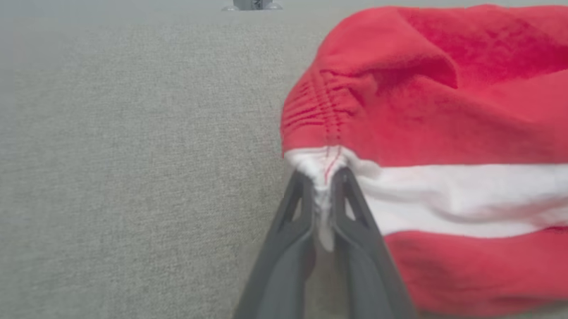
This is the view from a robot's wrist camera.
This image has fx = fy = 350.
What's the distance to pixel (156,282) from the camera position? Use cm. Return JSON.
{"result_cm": 14.3}
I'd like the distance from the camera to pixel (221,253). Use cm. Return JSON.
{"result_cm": 15.1}
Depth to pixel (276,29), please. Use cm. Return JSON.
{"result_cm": 30.2}
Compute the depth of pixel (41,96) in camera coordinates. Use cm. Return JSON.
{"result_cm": 22.3}
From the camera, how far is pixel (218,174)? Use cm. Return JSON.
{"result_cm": 18.0}
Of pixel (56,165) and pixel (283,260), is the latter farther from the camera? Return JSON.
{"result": false}
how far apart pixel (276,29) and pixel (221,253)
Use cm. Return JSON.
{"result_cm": 21.6}
